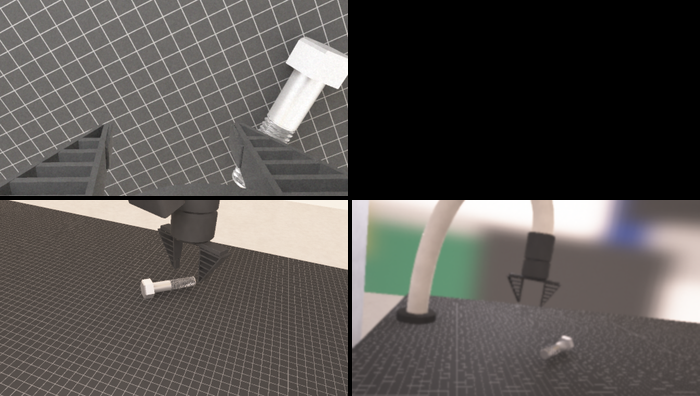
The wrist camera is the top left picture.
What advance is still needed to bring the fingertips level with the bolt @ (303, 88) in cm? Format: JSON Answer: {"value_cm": 6.4}
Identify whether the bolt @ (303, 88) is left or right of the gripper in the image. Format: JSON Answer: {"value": "right"}
